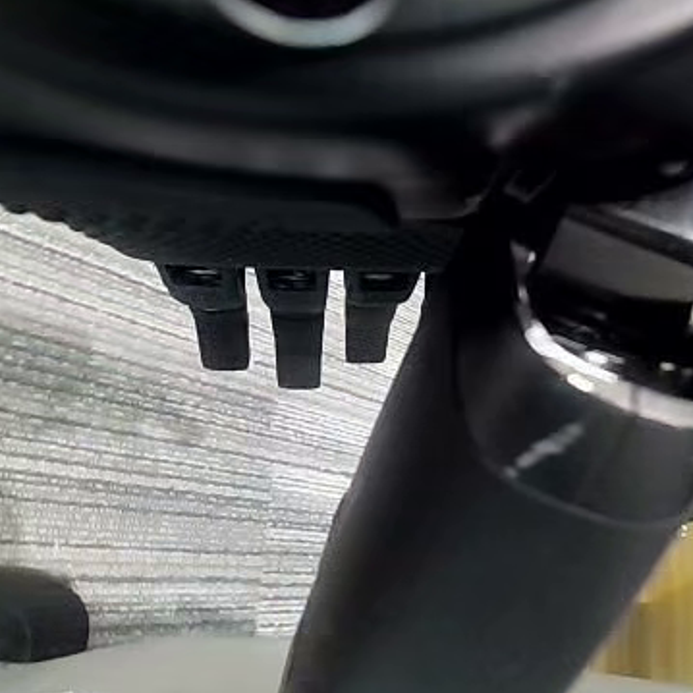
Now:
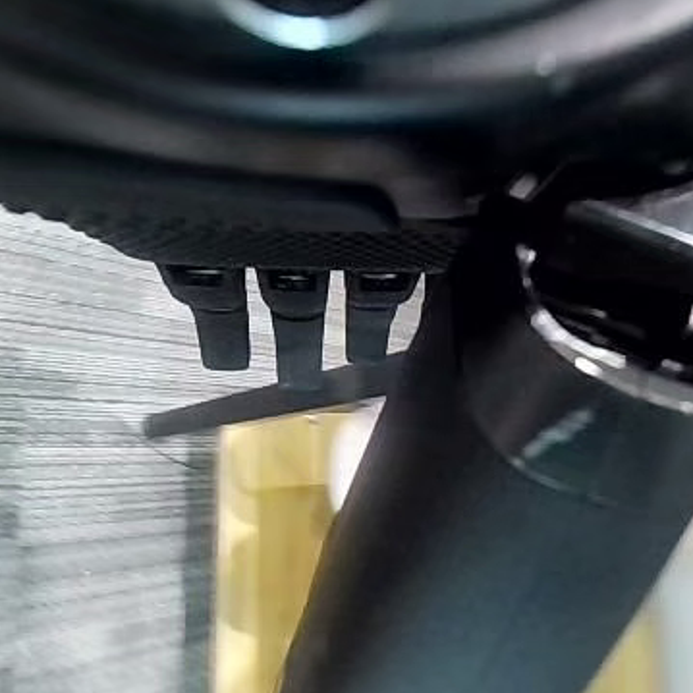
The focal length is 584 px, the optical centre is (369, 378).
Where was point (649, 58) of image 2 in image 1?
on the gripper
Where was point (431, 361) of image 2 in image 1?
on the gripper
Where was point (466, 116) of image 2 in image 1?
on the gripper
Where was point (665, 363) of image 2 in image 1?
on the gripper
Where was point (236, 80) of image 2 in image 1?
on the gripper
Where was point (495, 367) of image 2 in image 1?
on the gripper
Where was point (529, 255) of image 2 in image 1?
on the gripper
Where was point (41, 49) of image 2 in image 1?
on the gripper
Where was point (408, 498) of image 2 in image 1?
on the gripper
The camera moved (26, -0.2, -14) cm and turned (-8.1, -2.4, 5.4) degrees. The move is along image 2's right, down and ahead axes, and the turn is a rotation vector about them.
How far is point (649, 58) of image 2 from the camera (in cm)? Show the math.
Match in image 1: it moves with the camera, so can't triangulate
Depth by eye: about 4.5 cm
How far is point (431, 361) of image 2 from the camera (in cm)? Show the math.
Match in image 1: it moves with the camera, so can't triangulate
Depth by eye: about 6.2 cm
